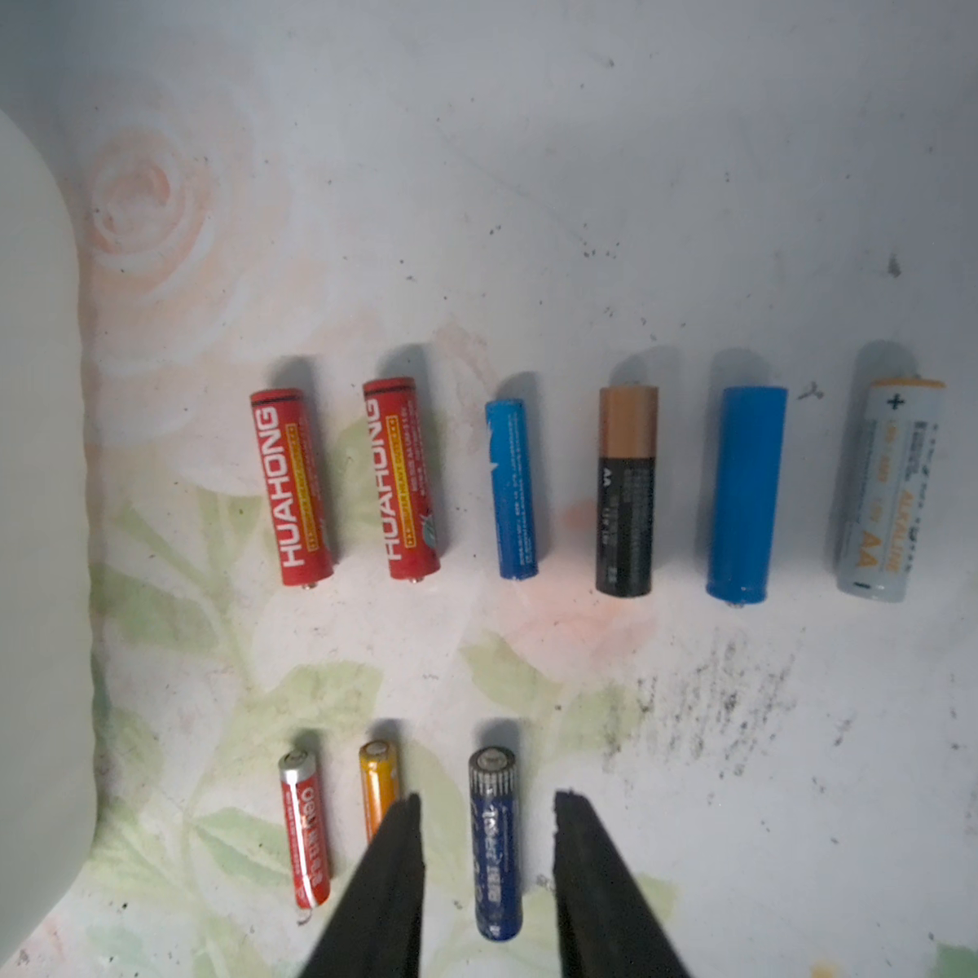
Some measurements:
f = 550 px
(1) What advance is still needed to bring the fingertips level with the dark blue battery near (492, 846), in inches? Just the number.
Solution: 1.3
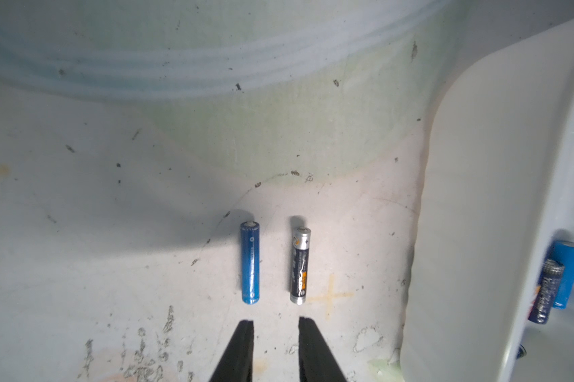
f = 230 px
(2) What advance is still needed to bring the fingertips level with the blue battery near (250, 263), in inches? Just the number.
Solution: 1.2
